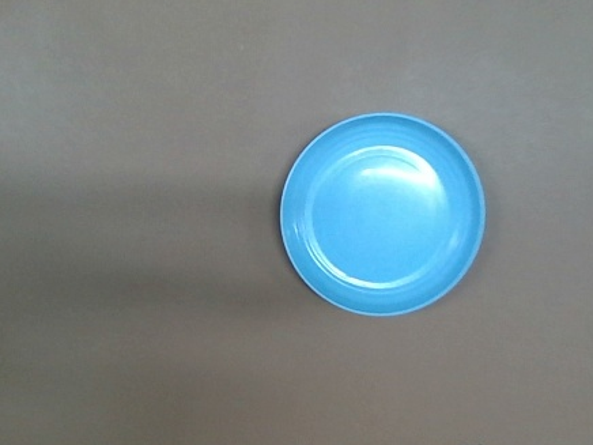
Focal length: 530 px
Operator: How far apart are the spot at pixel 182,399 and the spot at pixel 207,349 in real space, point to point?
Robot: 6.6cm
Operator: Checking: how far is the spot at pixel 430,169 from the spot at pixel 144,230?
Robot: 29.6cm
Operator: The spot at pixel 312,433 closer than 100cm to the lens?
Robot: yes
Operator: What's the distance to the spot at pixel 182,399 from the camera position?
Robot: 57.6cm
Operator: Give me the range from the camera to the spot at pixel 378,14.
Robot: 50.5cm
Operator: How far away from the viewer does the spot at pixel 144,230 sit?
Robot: 55.6cm
